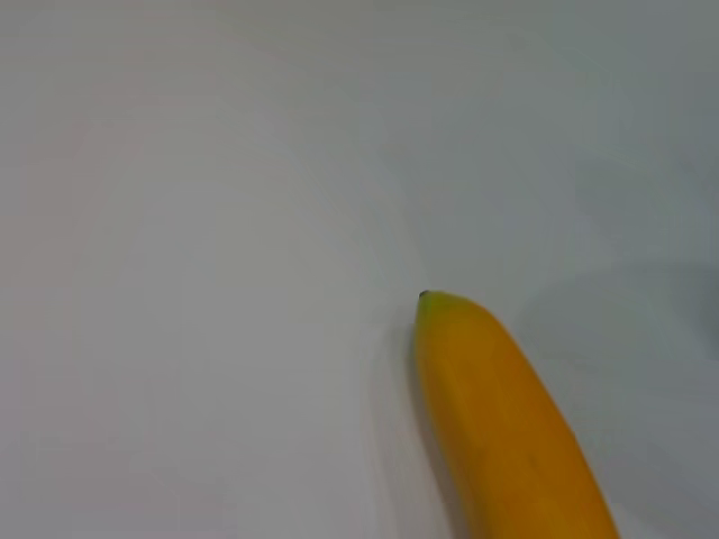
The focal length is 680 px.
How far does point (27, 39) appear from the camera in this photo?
1.057ft

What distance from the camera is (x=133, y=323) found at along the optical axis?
24.2cm

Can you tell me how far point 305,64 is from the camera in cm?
33.8

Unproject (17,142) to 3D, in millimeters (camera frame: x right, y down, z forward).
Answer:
(-135, -53, 280)

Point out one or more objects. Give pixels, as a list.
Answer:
- banana (506, 421)

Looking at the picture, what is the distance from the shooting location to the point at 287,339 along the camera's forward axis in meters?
0.245

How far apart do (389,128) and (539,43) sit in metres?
0.122

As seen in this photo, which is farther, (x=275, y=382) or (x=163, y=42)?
(x=163, y=42)

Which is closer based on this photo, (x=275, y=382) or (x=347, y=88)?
(x=275, y=382)

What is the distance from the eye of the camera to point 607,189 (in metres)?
0.319

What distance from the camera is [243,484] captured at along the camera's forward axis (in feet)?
0.715

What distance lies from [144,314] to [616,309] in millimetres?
189

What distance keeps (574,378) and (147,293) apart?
0.165 metres

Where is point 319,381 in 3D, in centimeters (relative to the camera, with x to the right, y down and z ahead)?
(-1.1, 3.8, 24.0)

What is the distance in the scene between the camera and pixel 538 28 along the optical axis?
39.0cm

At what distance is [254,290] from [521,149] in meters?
0.150

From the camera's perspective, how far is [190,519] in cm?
20.9

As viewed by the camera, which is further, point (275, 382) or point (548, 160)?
point (548, 160)
